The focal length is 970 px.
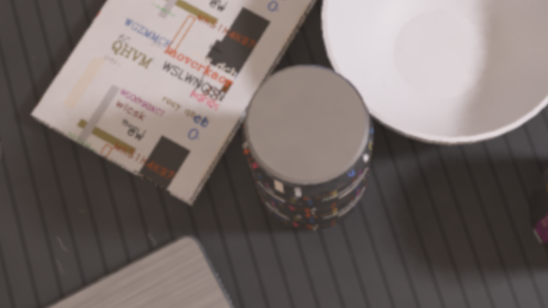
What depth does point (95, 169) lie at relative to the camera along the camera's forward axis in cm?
66.4

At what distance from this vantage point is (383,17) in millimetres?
672

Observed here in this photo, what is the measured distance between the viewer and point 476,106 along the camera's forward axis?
65.2 cm

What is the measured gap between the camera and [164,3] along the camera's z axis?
2.227ft

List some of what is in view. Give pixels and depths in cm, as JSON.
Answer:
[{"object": "jar", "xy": [308, 146], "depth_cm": 52.8}, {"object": "bowl", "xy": [450, 22], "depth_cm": 67.3}]

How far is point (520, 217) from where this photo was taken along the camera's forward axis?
0.64 m

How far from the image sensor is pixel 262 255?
0.64m

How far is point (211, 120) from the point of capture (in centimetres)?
65.5
